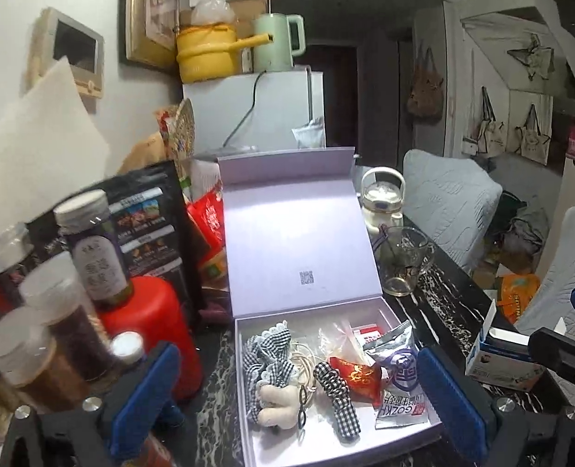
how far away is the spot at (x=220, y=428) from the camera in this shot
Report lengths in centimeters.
27.7 cm
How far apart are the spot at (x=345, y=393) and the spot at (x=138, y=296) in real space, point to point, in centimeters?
25.5 cm
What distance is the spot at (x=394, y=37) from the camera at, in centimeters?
241.4 cm
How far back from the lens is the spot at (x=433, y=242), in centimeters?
67.8 cm
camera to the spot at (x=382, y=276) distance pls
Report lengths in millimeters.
494 mm
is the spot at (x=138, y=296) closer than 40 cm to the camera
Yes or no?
Yes
